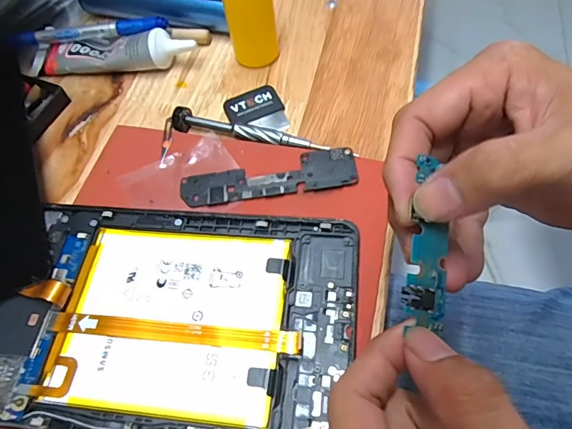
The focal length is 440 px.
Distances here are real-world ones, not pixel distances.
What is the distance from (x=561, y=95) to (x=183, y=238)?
0.641ft

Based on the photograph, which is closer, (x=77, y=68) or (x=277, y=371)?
(x=277, y=371)

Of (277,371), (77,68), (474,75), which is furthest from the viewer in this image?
(77,68)

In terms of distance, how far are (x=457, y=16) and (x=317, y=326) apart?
1552 mm

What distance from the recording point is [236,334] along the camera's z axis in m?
0.22

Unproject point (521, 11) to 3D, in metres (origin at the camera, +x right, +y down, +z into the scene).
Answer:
(0.771, -0.667, 1.451)

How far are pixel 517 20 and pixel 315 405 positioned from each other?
5.289 feet

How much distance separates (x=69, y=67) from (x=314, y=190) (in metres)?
0.23

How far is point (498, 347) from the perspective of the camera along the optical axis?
0.951ft

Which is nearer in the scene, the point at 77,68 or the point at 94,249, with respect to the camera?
the point at 94,249

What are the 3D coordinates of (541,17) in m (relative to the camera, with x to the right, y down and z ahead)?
(0.827, -0.638, 1.432)

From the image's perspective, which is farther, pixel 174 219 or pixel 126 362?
pixel 174 219

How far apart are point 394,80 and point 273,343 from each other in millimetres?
212

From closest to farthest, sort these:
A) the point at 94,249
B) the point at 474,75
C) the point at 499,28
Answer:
the point at 474,75 → the point at 94,249 → the point at 499,28

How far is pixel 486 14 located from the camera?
57.74 inches

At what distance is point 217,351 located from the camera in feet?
0.73

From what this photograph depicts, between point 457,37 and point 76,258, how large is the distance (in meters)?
1.52

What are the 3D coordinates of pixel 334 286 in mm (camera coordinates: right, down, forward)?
(26, 38, 235)

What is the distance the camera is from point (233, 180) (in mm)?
278

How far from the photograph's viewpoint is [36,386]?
0.724 ft

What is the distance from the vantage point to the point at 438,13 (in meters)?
1.50

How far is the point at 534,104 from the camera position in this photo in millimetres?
170

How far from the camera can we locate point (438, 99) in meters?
0.18
